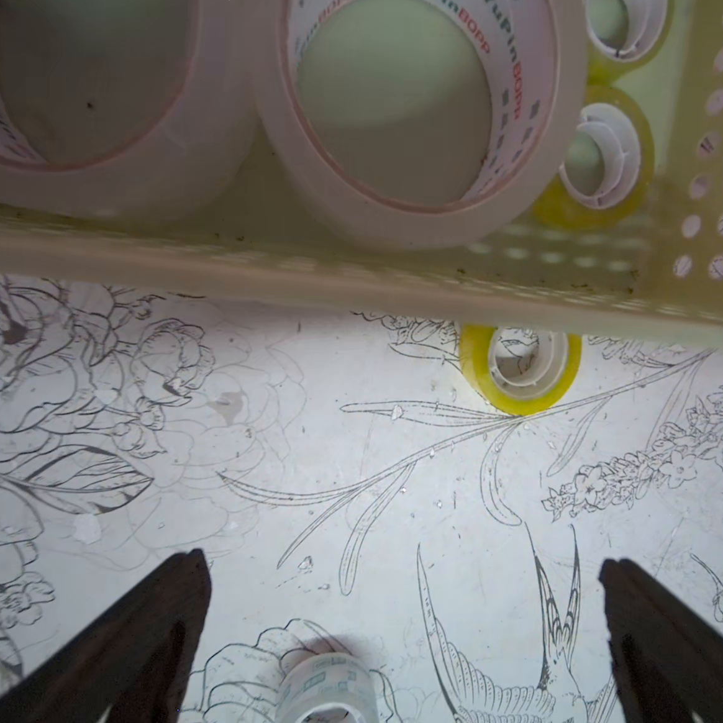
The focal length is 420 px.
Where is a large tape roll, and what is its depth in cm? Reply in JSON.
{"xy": [520, 17], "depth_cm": 12.9}
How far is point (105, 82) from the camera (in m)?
0.141
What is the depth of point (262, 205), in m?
0.155
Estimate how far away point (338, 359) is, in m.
0.172
